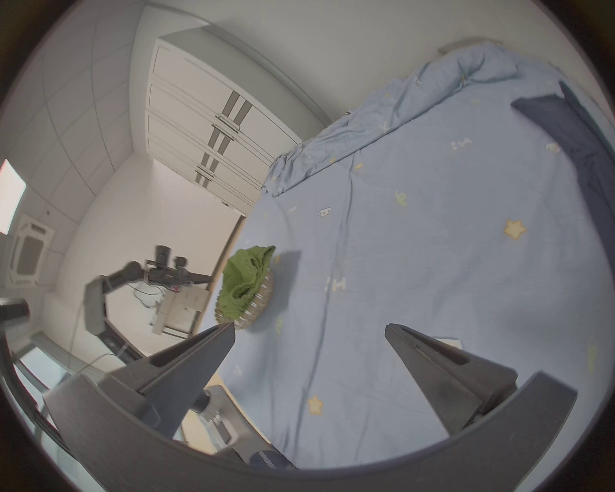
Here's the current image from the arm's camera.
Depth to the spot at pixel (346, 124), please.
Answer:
666 mm.
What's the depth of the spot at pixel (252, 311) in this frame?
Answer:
421 mm.
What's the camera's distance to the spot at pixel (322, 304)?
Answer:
342 mm.
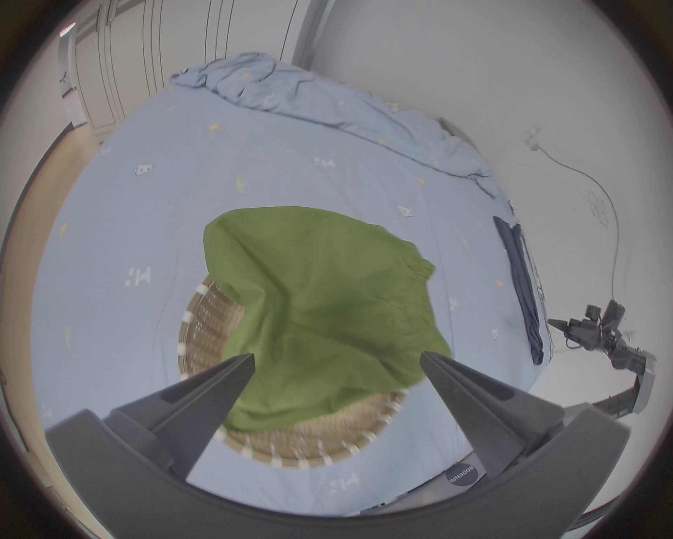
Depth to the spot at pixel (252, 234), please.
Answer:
176 mm.
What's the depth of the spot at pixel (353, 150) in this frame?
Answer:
447 mm.
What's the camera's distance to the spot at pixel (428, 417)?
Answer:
267 mm.
